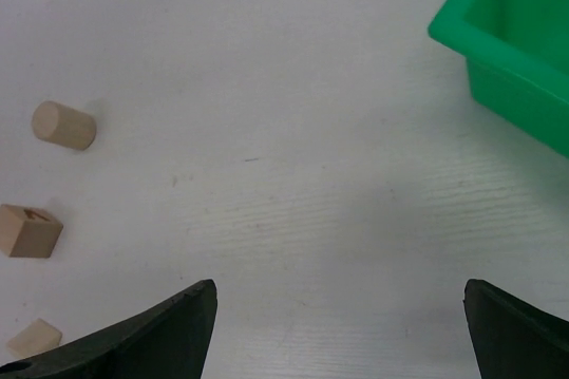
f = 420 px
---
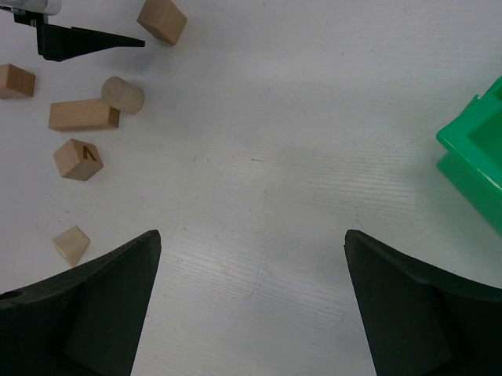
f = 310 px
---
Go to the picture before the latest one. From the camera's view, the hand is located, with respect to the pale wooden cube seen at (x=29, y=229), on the right.
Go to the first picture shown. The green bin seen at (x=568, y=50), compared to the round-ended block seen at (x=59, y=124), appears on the right side in the image.
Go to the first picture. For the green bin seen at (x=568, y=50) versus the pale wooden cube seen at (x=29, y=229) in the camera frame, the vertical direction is up.
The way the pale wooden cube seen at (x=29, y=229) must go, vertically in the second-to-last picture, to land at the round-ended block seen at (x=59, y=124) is up.
